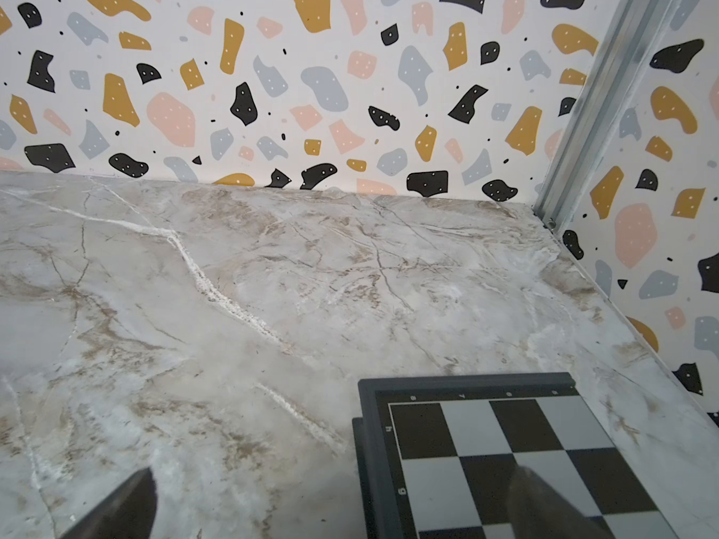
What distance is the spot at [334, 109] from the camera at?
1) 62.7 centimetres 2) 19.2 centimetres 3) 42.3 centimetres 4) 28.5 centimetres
3) 42.3 centimetres
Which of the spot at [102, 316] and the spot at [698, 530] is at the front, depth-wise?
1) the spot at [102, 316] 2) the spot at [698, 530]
2) the spot at [698, 530]
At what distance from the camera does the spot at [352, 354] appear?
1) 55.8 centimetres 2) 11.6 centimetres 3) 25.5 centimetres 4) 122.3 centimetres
3) 25.5 centimetres
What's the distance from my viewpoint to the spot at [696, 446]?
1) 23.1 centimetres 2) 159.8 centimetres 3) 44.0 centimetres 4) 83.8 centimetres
1) 23.1 centimetres
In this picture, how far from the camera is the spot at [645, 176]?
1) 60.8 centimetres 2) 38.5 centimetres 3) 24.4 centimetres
2) 38.5 centimetres
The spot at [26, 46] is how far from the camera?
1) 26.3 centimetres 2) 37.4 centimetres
2) 37.4 centimetres
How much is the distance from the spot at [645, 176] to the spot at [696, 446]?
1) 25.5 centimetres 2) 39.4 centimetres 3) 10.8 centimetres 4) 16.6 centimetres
1) 25.5 centimetres
